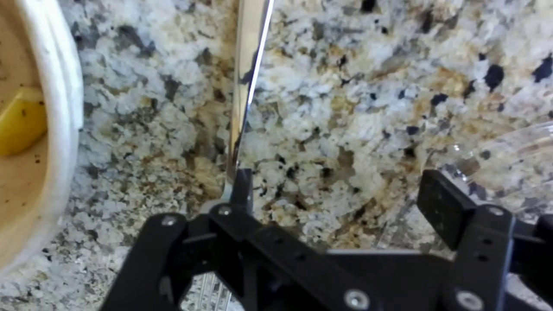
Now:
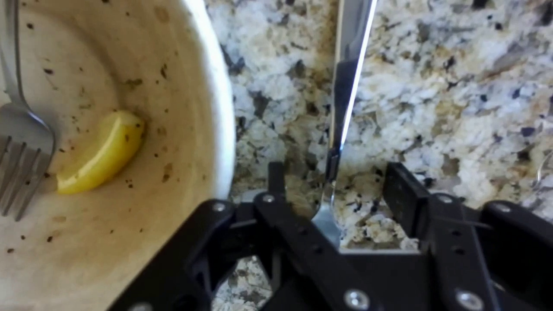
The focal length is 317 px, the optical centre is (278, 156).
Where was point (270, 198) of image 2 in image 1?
on the gripper
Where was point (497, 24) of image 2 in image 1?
[383, 28]
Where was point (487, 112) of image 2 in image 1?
[376, 109]
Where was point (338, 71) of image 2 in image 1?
[239, 61]
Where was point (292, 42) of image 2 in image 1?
[199, 30]
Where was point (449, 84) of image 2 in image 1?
[342, 81]
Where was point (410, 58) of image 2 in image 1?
[307, 53]
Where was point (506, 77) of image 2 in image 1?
[392, 79]
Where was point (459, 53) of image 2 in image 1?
[350, 53]
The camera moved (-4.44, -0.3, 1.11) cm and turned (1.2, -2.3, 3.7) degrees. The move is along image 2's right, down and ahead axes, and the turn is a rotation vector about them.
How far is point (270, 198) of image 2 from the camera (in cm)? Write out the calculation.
In image 1: it moves with the camera, so can't triangulate
Depth ~ 12.3 cm
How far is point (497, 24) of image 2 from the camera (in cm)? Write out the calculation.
In image 1: (383, 28)
Lens distortion: small
Without the rotation = (383, 28) rotated by (-1.2, 2.3, -3.7) degrees = (388, 27)
Shift in x = 388 - 497 = -109 px
Pixels from centre = 388 - 278 = 110 px
Depth = (focal length * move right - pixels from centre * move ahead) / shift = (317 * (-4.44) - 110 * 1.11) / (-109) = (-1407.48 - 122.1) / (-109) = -1529.58 / (-109) = 14.0 cm
